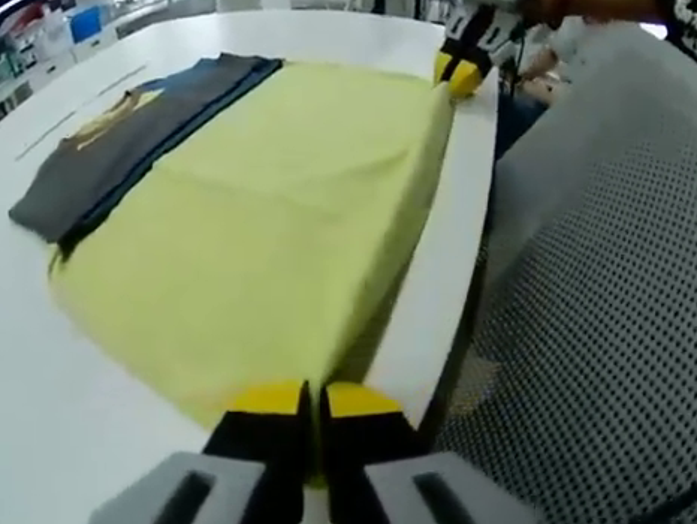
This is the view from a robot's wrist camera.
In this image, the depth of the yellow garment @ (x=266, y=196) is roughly 7.6 inches.
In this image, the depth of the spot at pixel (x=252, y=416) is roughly 3.3 inches.
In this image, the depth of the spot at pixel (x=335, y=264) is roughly 6.5 inches.
